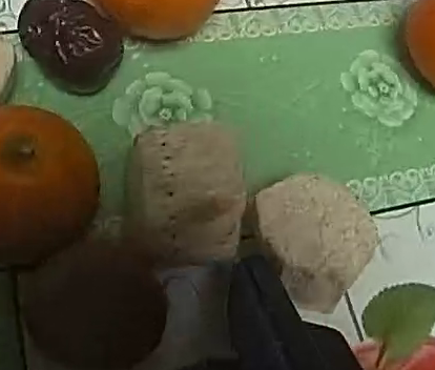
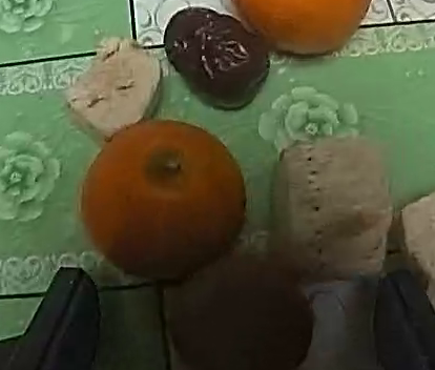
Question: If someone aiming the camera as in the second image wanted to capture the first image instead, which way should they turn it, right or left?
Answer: right

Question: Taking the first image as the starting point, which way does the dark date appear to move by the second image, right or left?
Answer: right

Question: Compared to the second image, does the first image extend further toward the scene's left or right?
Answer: right

